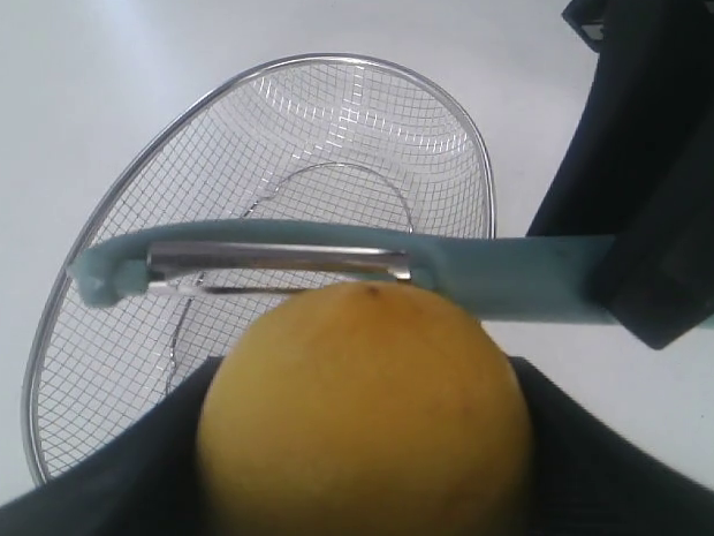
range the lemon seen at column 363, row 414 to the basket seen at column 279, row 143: 32.5 cm.
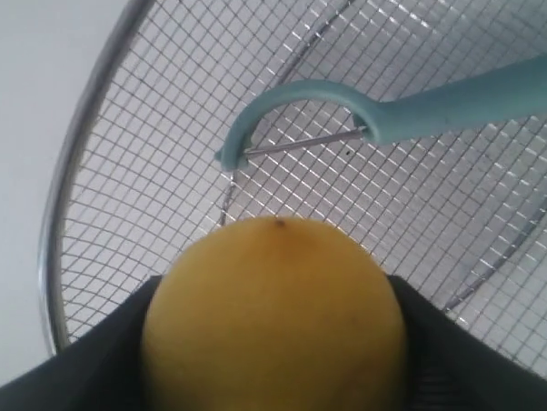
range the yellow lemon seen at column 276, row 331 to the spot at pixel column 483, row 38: 18.1 cm.
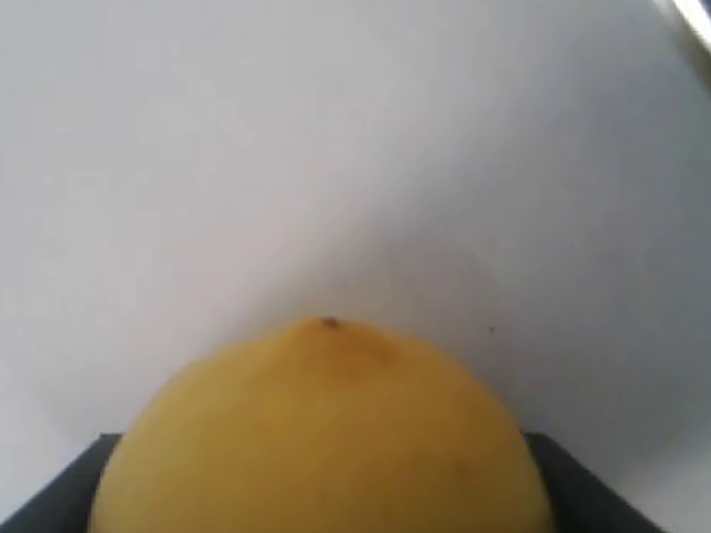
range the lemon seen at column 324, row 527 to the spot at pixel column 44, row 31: 8.7 cm.
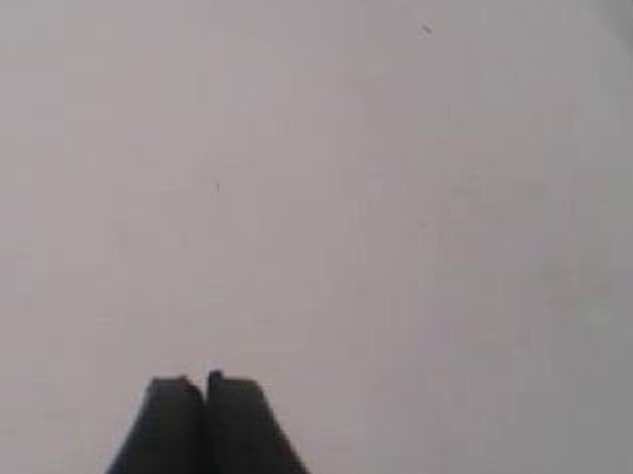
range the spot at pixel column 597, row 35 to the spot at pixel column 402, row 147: 10.4 cm.
